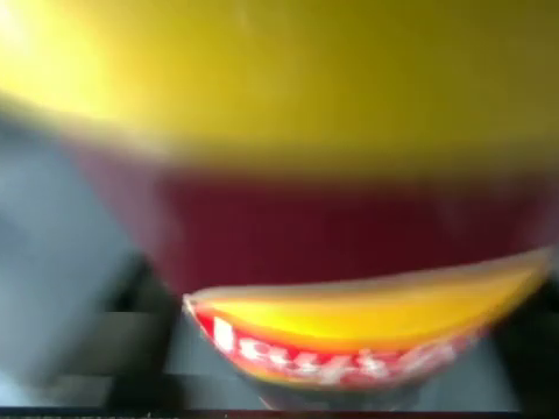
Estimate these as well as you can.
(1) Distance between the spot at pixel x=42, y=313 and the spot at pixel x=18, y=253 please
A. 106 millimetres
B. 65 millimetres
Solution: B. 65 millimetres
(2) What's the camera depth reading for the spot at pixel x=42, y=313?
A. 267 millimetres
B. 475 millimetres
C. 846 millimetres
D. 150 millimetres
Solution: A. 267 millimetres
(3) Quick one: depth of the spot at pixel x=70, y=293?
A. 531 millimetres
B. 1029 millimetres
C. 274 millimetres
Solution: C. 274 millimetres
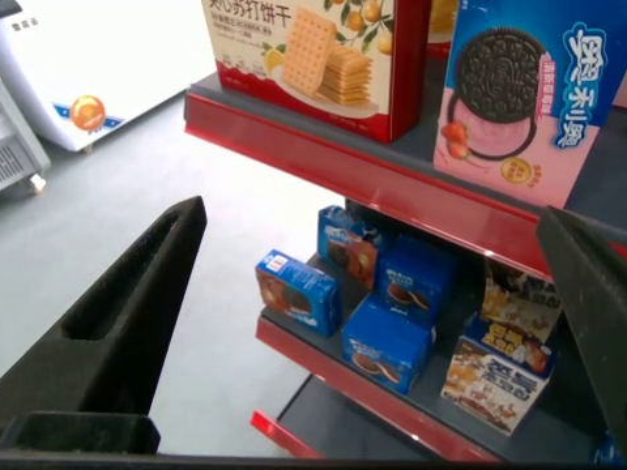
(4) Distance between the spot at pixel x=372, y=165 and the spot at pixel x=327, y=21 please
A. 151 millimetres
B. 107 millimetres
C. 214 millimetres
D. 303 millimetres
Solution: B. 107 millimetres
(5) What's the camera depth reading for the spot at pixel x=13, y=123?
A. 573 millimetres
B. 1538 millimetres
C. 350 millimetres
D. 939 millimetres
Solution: B. 1538 millimetres
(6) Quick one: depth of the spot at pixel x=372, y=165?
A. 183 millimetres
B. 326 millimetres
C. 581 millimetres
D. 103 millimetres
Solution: B. 326 millimetres
